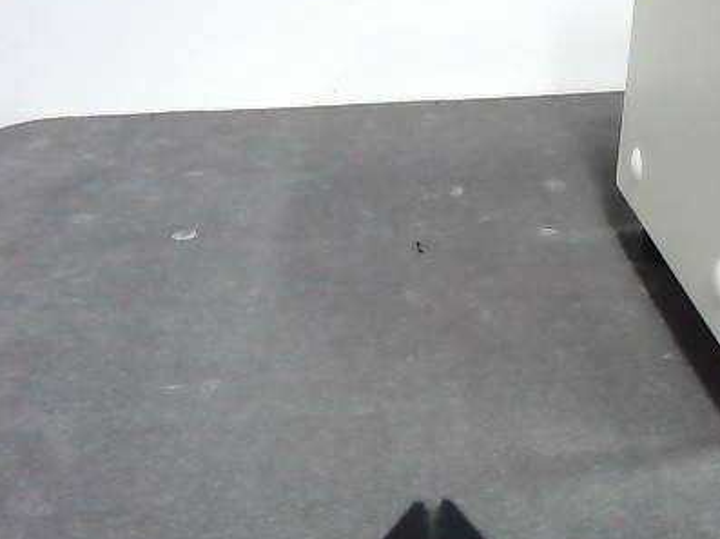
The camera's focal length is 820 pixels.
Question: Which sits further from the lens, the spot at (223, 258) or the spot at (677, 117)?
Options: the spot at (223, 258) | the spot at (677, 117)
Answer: the spot at (223, 258)

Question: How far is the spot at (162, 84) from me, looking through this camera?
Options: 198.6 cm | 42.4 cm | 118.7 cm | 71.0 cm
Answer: 71.0 cm

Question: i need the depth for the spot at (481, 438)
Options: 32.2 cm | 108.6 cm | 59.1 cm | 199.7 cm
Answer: 32.2 cm

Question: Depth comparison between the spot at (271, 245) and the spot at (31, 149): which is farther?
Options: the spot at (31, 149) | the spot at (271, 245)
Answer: the spot at (31, 149)

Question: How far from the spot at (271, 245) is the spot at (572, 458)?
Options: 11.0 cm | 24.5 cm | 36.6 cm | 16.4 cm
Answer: 24.5 cm

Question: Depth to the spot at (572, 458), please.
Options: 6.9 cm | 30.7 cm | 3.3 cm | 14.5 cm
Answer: 30.7 cm

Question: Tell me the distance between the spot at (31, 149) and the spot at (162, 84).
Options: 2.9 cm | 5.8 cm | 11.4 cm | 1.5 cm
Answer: 11.4 cm

